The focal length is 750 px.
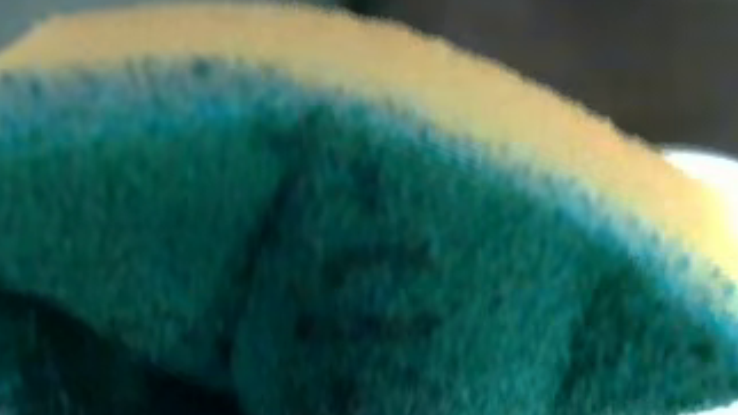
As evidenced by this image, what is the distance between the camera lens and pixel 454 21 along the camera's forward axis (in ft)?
0.95

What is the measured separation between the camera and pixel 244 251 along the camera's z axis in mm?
61

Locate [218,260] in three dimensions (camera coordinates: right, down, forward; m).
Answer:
(-0.013, 0.004, 0.061)

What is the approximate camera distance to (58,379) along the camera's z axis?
0.219ft

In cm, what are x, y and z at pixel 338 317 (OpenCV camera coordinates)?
(-0.3, 0.9, 6.0)

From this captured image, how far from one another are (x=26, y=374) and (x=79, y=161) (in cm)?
2.3

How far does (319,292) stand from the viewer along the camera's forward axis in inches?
2.36

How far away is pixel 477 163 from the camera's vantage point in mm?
56

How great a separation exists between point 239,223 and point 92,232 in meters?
0.01

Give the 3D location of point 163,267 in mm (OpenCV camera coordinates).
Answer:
(-17, 5, 61)

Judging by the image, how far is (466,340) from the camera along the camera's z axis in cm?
6.1

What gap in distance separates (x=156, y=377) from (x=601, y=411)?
4.1 cm

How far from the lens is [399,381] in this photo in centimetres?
6.2

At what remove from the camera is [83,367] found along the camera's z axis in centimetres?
6.8

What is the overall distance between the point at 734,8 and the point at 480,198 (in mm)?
295

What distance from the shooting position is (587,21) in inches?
11.69
